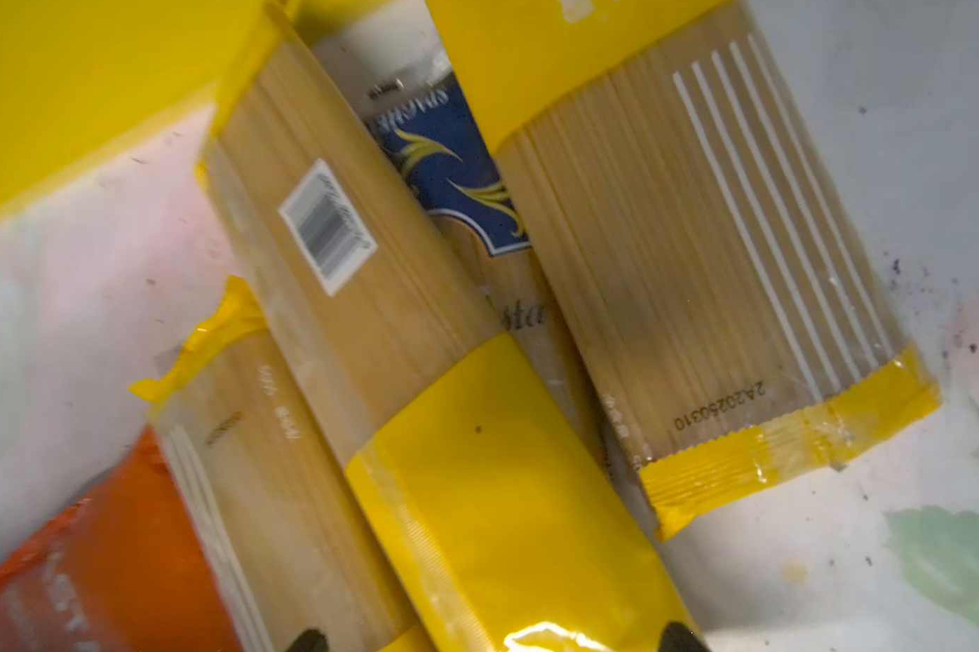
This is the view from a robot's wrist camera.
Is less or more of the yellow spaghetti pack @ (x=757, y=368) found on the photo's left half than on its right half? less
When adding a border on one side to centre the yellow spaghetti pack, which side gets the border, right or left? right
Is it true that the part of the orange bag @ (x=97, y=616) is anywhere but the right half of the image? yes
